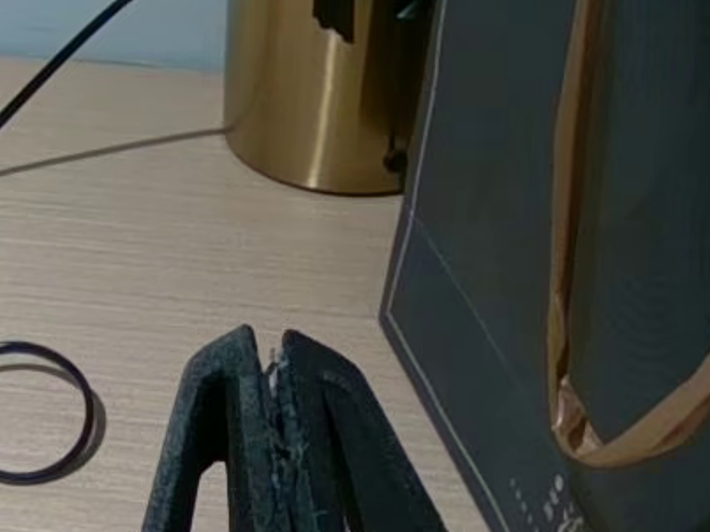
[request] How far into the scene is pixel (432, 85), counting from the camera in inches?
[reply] 15.7
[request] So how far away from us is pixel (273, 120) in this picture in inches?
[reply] 21.9
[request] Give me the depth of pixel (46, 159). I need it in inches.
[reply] 21.9
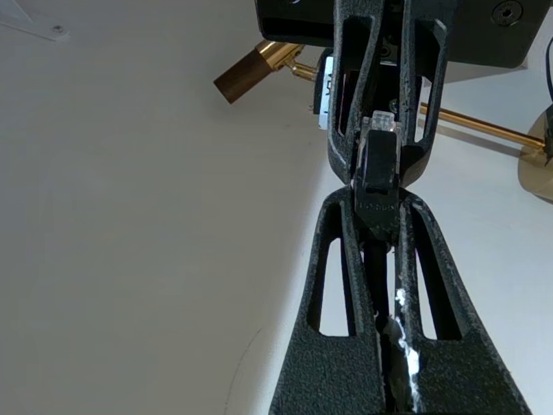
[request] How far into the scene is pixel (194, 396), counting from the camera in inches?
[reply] 16.8
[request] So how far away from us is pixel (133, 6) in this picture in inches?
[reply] 27.0
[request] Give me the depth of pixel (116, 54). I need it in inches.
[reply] 25.0
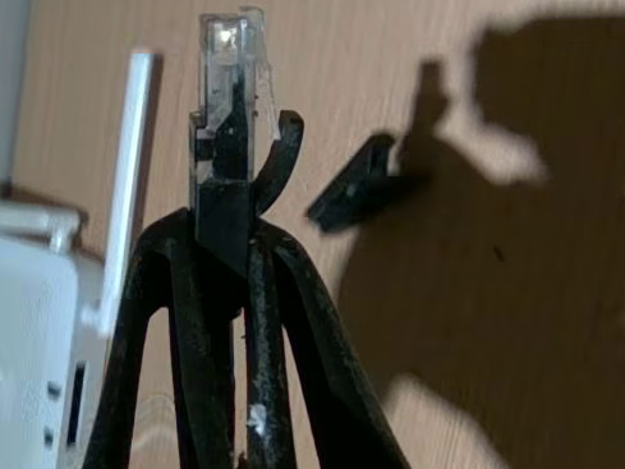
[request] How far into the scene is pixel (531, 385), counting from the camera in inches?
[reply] 16.1
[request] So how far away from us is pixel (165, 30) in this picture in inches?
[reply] 20.9
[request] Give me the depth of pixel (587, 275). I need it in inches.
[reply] 15.6
